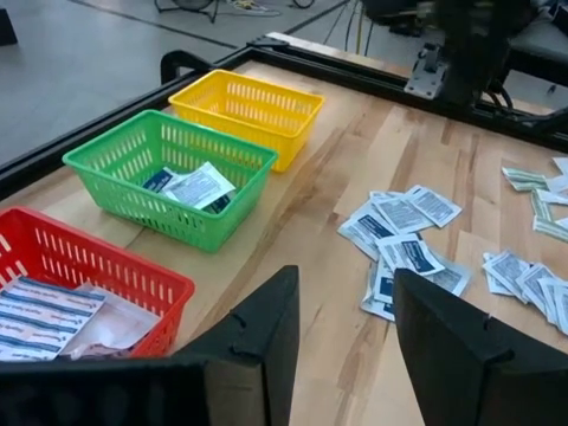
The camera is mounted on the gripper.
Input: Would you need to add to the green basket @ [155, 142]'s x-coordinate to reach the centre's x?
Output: Yes
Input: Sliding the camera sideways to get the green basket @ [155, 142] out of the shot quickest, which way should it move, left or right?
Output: Right
